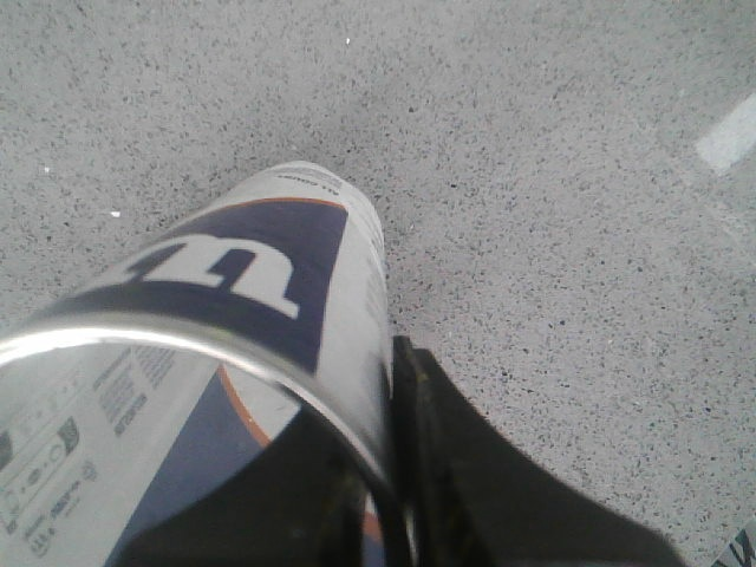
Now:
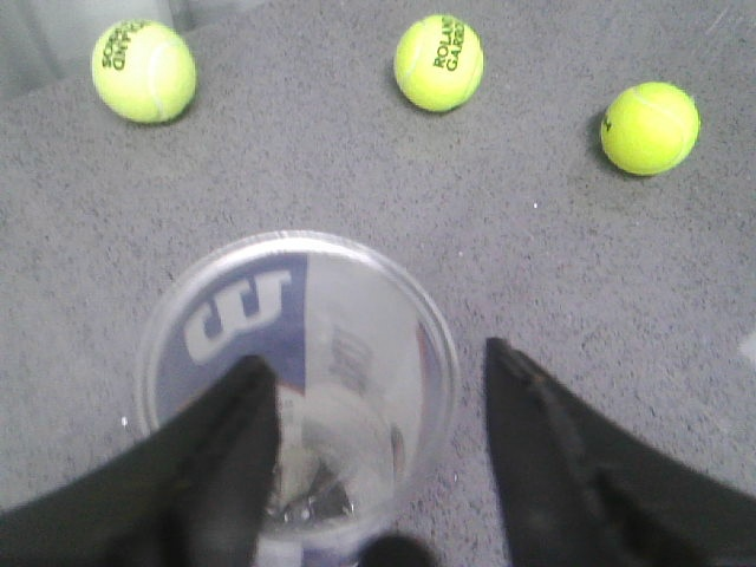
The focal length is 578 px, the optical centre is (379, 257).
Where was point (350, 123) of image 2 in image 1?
out of view
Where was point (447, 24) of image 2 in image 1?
out of view
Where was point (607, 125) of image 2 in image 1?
out of view
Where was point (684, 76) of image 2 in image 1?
out of view
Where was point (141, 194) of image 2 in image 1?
out of view
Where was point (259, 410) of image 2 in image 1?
on the gripper
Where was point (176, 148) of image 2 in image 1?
out of view
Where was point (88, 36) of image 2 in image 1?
out of view
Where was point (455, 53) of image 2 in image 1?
out of view
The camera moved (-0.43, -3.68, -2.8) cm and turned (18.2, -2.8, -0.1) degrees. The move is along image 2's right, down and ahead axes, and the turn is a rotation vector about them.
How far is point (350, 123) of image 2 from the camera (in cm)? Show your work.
In image 1: out of view, so can't triangulate
Depth ≈ 44.3 cm
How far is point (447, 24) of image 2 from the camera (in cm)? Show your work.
In image 1: out of view, so can't triangulate
Depth ≈ 41.2 cm
